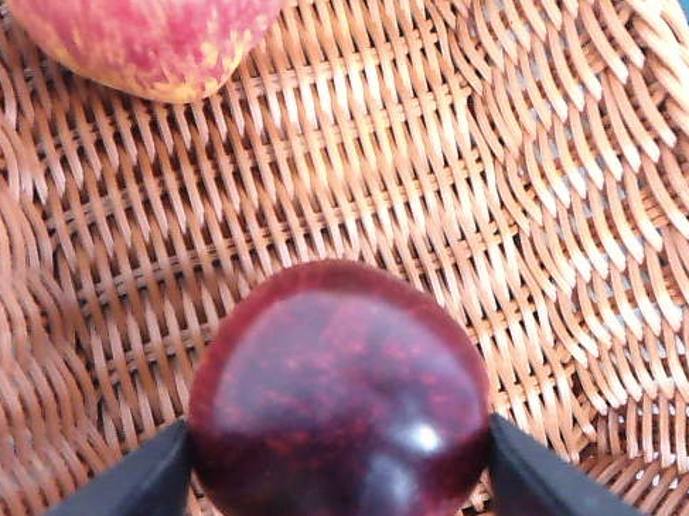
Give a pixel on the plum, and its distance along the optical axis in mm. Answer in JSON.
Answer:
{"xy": [337, 414], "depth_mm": 113}

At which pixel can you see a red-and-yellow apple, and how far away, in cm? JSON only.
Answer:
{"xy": [139, 4], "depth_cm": 13.5}

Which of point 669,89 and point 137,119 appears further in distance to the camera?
point 137,119

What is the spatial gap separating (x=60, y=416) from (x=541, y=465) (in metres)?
0.117

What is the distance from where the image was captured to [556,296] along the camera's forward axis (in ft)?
0.622

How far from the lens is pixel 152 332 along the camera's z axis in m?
0.177

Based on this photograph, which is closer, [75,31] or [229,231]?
[75,31]

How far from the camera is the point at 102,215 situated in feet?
0.591

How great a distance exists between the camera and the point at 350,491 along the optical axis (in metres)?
0.112

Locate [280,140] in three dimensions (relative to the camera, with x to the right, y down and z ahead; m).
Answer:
(-0.019, -0.035, 0.192)

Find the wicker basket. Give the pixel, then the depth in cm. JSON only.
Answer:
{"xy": [303, 168], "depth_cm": 19.1}

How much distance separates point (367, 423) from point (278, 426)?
0.016 m

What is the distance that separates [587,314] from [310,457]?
0.103 metres

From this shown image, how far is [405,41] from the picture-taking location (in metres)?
0.203

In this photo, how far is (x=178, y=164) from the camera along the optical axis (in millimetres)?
188

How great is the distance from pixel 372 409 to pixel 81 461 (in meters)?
0.088

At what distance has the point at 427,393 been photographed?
116 millimetres

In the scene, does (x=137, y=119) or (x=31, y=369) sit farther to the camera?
(x=137, y=119)

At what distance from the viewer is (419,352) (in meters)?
0.119

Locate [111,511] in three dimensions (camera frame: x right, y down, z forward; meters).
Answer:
(-0.032, 0.035, 0.087)
